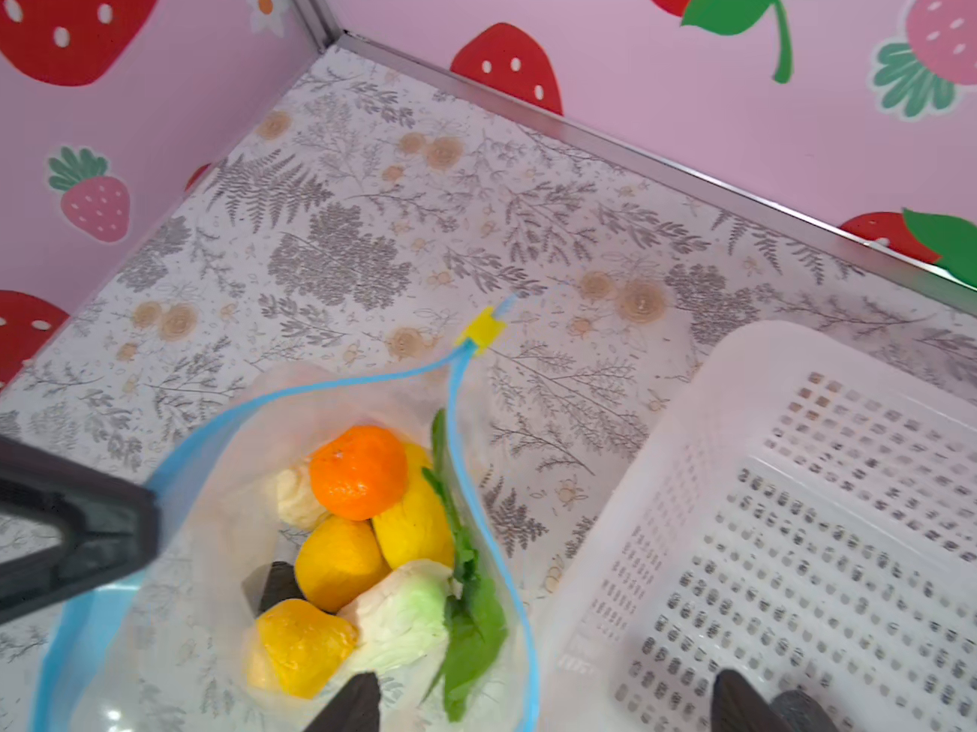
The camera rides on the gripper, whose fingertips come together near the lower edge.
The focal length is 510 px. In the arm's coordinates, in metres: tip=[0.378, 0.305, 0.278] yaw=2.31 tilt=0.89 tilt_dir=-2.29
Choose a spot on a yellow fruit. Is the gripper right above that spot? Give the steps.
Yellow fruit: at (340, 566)
Spot straight below the gripper: (592, 669)
Gap right in the image ≈ -0.158 m
Gap up in the image ≈ 0.058 m
Image right, in the arm's axes = (cos(yaw), sin(yaw)) = (cos(2.31), sin(2.31)) = (-0.674, 0.739)
Image up, in the arm's axes = (-sin(yaw), cos(yaw)) = (-0.739, -0.674)
Move = gap right × image right + gap up × image up = -0.158 × (-0.674, 0.739) + 0.058 × (-0.739, -0.674) = (0.064, -0.156) m
Goal = tip + move = (0.378, 0.305) + (0.064, -0.156) = (0.442, 0.149) m
Distance to move = √(0.064² + (-0.156)²) = 0.169 m
Lined up (within 0.02 m)? 0.169 ≥ 0.02, so no
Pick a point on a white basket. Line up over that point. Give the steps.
White basket: at (840, 538)
Spot straight below the gripper: (592, 669)
Gap right in the image ≈ 0.168 m
Gap up in the image ≈ 0.074 m
Image right, in the arm's axes = (cos(yaw), sin(yaw)) = (cos(2.31), sin(2.31)) = (-0.674, 0.739)
Image up, in the arm's axes = (-sin(yaw), cos(yaw)) = (-0.739, -0.674)
Move = gap right × image right + gap up × image up = 0.168 × (-0.674, 0.739) + 0.074 × (-0.739, -0.674) = (-0.168, 0.074) m
Goal = tip + move = (0.378, 0.305) + (-0.168, 0.074) = (0.210, 0.379) m
Distance to move = √((-0.168)² + 0.074²) = 0.184 m
Lined up to begin with (within 0.02 m)? 0.184 ≥ 0.02, so no
